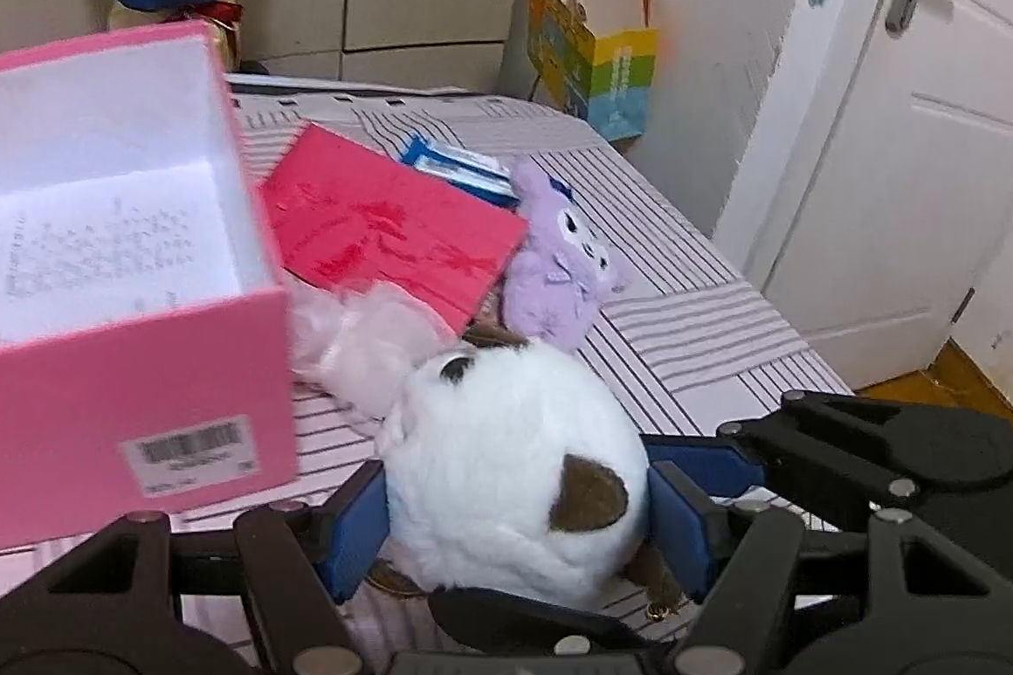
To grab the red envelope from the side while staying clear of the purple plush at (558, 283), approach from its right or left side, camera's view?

Left

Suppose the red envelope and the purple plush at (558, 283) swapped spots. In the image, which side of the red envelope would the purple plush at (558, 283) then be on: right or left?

Left

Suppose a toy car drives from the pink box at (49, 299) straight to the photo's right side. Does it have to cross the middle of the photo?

Yes

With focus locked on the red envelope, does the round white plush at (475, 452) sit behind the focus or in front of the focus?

In front of the focus

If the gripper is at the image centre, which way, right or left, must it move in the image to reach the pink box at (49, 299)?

Left

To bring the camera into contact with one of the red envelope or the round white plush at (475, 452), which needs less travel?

The round white plush

